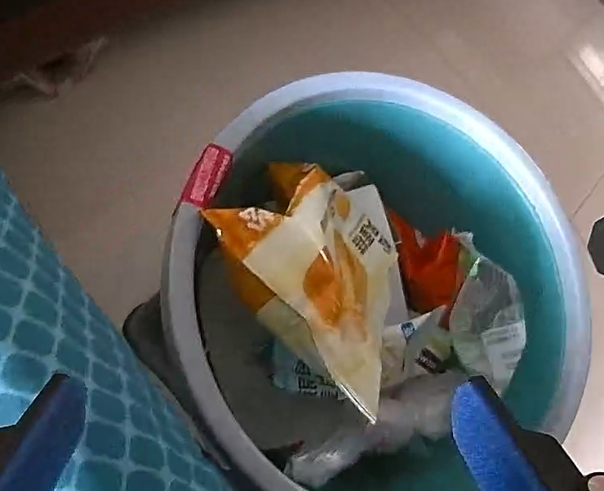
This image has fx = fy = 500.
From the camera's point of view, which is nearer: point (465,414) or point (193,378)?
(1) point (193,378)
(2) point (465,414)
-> (2)
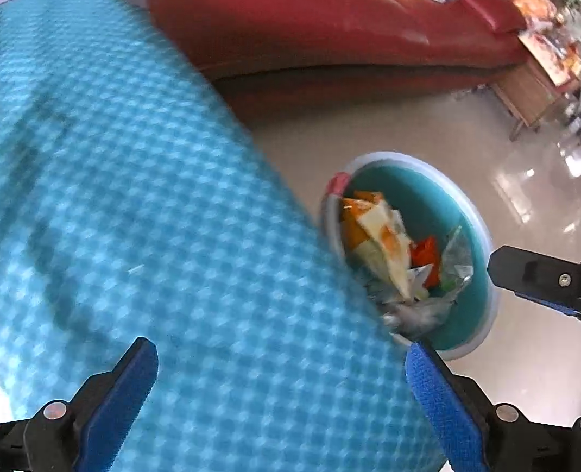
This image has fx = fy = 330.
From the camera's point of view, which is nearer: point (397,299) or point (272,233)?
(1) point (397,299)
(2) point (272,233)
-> (2)
